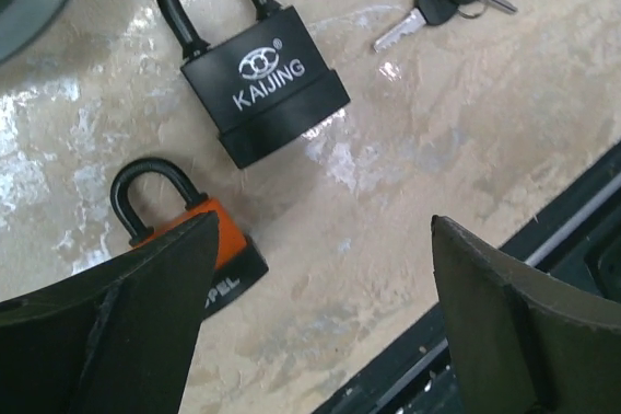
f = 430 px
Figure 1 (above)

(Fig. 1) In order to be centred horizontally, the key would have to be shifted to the left.
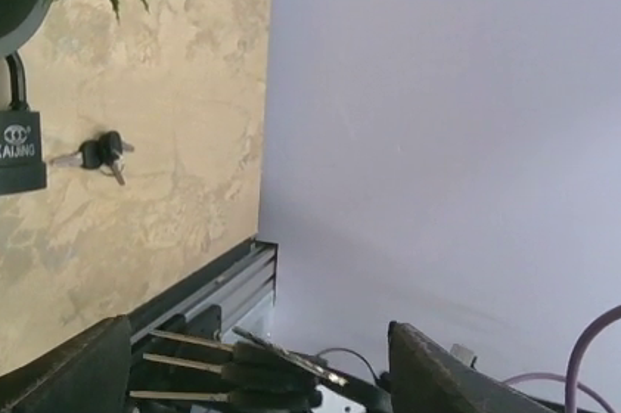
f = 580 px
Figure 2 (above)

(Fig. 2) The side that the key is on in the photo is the left.
